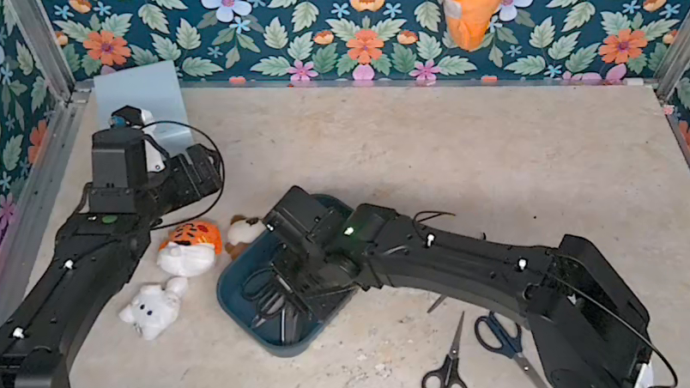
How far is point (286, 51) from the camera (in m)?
1.216
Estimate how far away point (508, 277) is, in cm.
54.9
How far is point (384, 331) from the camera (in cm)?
91.4
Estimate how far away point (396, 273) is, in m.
0.633
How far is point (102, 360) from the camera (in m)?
0.889
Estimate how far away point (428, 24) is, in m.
1.167
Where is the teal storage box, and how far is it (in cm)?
(244, 265), 91.9 cm
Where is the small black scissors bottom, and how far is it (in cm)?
(448, 381), 86.6 cm
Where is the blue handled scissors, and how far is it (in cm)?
(502, 331), 90.8 cm
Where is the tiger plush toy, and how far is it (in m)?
(192, 248), 0.940 m
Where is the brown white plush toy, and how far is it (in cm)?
(244, 232), 98.9 cm
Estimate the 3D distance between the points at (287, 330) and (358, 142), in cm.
37.6
